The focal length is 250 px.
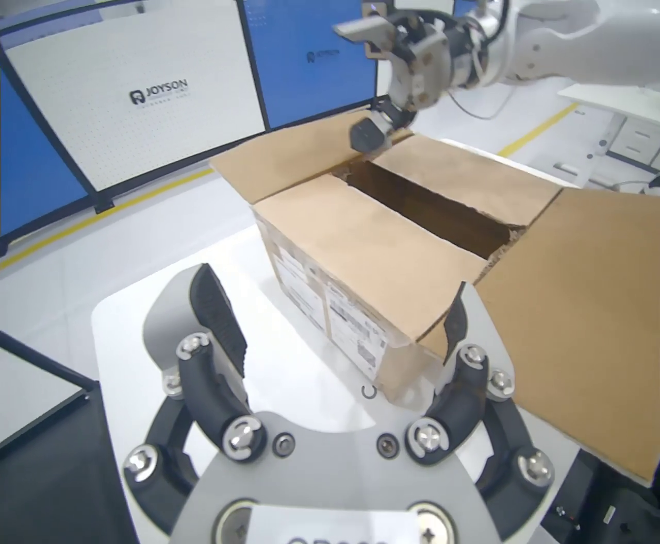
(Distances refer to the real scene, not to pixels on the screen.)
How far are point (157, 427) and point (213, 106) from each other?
2499mm

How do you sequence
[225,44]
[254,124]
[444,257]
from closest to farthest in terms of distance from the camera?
[444,257]
[225,44]
[254,124]

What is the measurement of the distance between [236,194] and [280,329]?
1710 mm

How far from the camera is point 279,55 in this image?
1.991 m

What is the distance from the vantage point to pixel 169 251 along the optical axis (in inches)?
56.49

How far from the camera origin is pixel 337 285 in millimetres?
215

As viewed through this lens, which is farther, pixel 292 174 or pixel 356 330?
pixel 292 174

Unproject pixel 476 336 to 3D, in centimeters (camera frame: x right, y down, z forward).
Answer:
(5.5, 2.5, 9.5)

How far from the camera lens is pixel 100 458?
452 mm

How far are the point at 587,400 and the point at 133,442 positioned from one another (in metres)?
0.414

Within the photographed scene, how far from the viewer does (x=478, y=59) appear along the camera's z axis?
0.240 meters

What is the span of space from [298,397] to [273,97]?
261.0 cm

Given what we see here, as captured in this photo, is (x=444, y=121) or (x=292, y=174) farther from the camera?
(x=444, y=121)

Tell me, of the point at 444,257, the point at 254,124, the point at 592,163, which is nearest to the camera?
the point at 444,257

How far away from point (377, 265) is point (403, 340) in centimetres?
6.8

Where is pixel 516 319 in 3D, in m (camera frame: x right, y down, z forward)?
(0.122, 0.031, 0.162)

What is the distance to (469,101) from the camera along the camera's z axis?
2864mm

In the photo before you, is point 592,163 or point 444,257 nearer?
point 444,257

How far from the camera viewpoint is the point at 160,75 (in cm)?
160.8

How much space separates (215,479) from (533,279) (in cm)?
22.9

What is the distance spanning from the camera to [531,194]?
0.275 m

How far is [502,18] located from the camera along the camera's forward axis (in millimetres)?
213

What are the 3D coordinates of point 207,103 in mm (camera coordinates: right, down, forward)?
(-1019, -1347, 1885)
